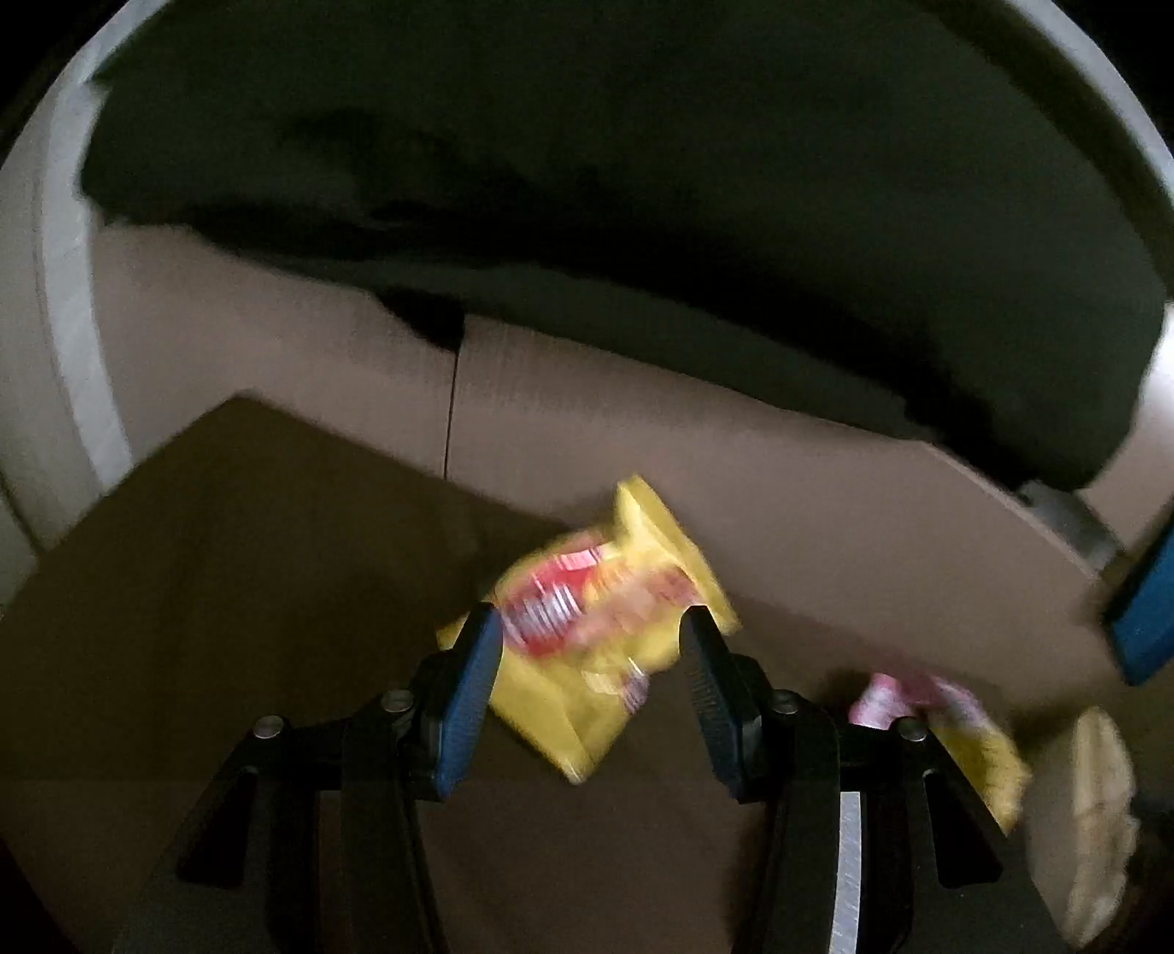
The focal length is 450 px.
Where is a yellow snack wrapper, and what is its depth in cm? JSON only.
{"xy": [593, 607], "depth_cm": 16.7}
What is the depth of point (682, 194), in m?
0.102
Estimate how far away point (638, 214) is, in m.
0.109
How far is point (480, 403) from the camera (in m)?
0.195
